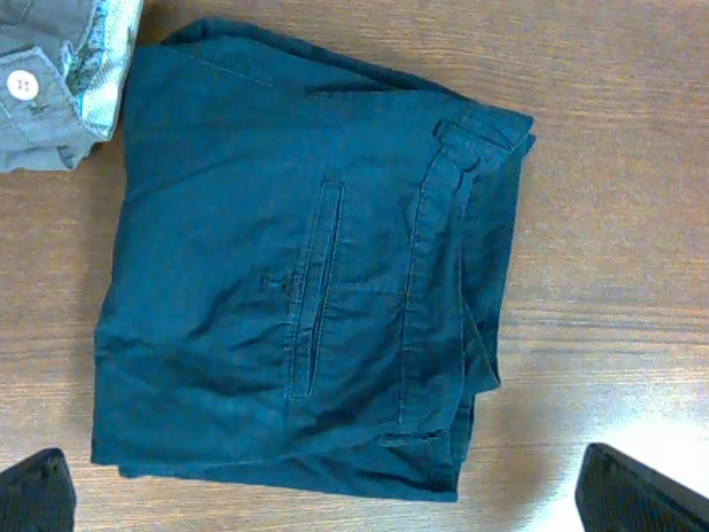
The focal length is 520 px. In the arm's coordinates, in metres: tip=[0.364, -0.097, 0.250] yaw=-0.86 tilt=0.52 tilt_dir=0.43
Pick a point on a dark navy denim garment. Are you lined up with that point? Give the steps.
Dark navy denim garment: pixel (298, 330)
Where the gripper would land: (268, 360)
Offset right in the picture ≈ 0.018 m
Offset up in the picture ≈ 0.018 m
Picture right, in the arm's axes = (cos(yaw), sin(yaw)) = (cos(-0.86), sin(-0.86)) = (0.652, -0.758)
Picture up, in the arm's axes = (-sin(yaw), cos(yaw)) = (0.758, 0.652)
Move = offset right · picture right + offset up · picture up = 0.018 · (0.652, -0.758) + 0.018 · (0.758, 0.652) = (0.025, -0.002) m
Goal = tip + move = (0.364, -0.097) + (0.025, -0.002) = (0.389, -0.099) m
Length of the move = √(0.025² + (-0.002)²) = 0.025 m
Lined up (within 0.02 m)? 0.025 ≥ 0.02, so no
